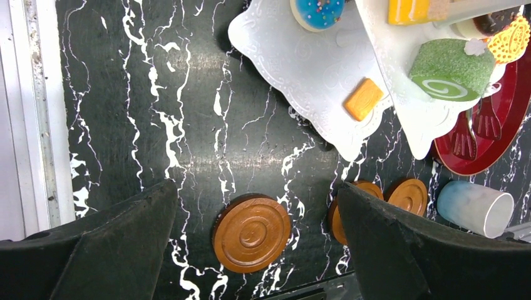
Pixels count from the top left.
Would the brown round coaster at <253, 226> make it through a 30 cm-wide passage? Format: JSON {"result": true}
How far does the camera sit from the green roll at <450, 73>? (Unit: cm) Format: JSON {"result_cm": 21.6}
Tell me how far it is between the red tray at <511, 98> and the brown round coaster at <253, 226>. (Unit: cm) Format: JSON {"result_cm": 60.7}
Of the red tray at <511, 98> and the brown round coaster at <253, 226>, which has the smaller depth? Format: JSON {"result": "brown round coaster"}
